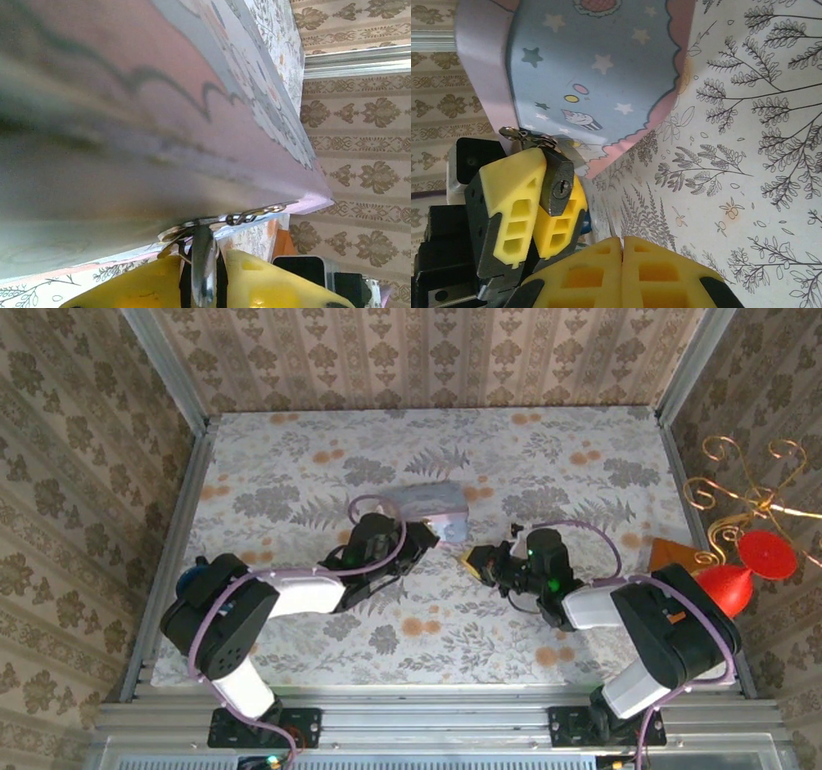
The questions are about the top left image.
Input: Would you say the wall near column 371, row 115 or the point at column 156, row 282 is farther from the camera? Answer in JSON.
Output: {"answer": "wall near column 371, row 115"}
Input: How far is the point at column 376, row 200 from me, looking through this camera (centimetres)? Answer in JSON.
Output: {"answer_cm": 62.2}
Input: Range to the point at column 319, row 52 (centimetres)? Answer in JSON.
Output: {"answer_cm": 72.0}
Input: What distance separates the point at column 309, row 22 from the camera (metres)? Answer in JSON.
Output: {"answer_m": 0.631}
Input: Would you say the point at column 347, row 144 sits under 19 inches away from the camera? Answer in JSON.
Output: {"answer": false}
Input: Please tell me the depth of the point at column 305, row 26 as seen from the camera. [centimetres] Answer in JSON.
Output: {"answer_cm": 64.6}
